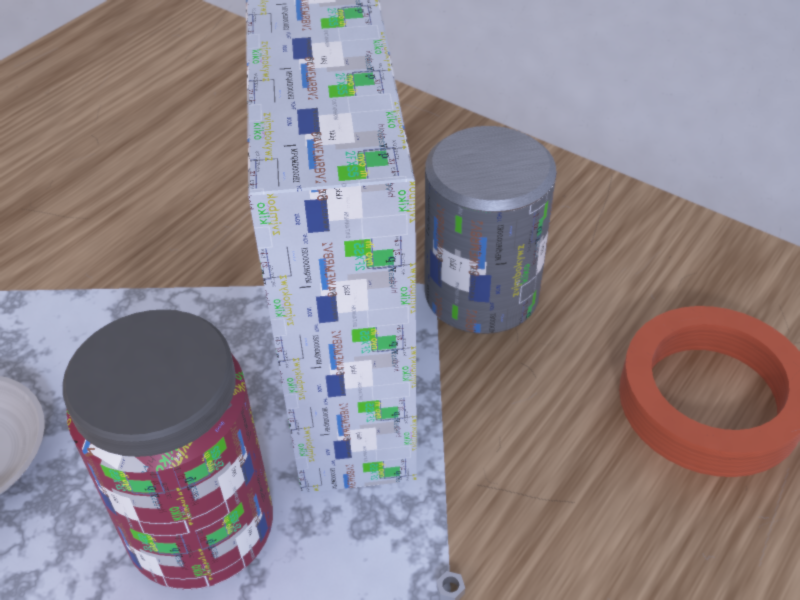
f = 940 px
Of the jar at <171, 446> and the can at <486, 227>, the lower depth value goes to the jar.
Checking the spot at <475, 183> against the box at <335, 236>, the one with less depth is the box at <335, 236>.
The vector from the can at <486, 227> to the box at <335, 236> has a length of 160 mm.
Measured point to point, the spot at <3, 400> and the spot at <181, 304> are 122 mm apart.
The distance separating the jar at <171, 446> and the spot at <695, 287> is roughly 371 mm.
